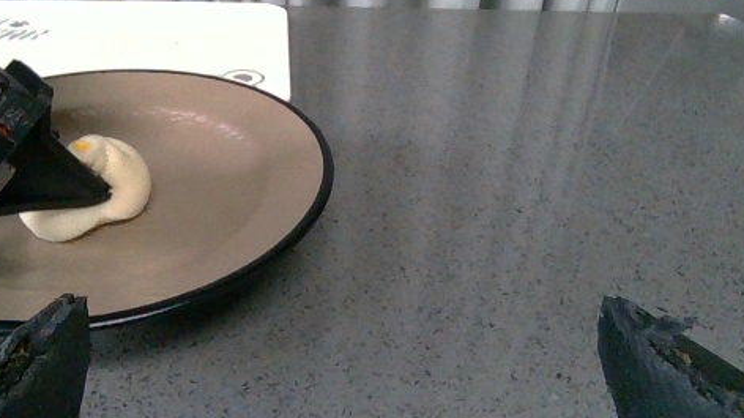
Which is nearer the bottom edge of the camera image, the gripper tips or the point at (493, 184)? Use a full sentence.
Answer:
The gripper tips are nearer the bottom of the camera image than the point at (493, 184).
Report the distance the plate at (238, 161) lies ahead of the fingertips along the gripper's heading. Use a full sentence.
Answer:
Ignoring sideways offset, the plate at (238, 161) is ahead of the fingertips along the approach axis by 218 millimetres.
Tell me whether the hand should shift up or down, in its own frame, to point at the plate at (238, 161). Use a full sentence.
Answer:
To aim directly at the plate at (238, 161), the end effector must shift, in its own frame, down.
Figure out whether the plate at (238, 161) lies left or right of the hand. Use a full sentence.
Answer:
To center on the plate at (238, 161), the arm must translate left.
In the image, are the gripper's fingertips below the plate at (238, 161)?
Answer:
Yes.
